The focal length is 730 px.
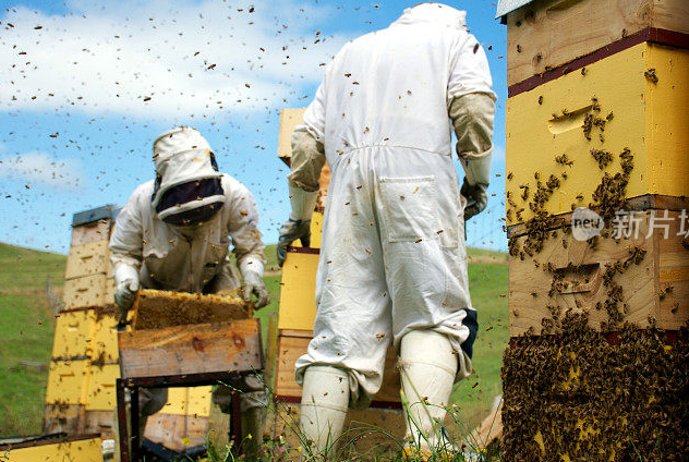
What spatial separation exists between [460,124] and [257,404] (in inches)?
92.4

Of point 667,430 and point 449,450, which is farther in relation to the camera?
point 449,450

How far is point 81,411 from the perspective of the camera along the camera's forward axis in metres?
6.78

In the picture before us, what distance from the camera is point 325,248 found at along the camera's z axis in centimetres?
324

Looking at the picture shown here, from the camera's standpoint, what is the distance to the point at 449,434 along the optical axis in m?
2.67

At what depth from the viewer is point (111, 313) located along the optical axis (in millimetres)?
6821

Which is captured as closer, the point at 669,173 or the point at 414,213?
the point at 669,173

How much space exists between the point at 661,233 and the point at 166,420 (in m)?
4.97

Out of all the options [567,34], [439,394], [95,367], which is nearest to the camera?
[567,34]

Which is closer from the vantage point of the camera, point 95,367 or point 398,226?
point 398,226

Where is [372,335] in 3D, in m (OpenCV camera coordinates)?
(0.12, 0.44, 3.10)

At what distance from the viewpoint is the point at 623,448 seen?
6.76 ft

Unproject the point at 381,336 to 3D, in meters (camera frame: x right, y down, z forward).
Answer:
(0.16, 0.45, 3.13)

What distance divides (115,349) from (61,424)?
943 millimetres

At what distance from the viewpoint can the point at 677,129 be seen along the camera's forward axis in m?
2.14

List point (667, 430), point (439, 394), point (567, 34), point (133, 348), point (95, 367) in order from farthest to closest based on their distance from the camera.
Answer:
point (95, 367) > point (133, 348) > point (439, 394) > point (567, 34) > point (667, 430)

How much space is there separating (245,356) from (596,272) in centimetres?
226

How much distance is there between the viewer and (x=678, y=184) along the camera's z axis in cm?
212

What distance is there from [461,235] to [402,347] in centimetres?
53

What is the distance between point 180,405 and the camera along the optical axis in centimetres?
621

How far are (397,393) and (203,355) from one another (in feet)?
3.56

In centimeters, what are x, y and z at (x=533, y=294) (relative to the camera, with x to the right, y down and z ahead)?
(64, 22, 247)

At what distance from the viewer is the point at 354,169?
3.17 meters
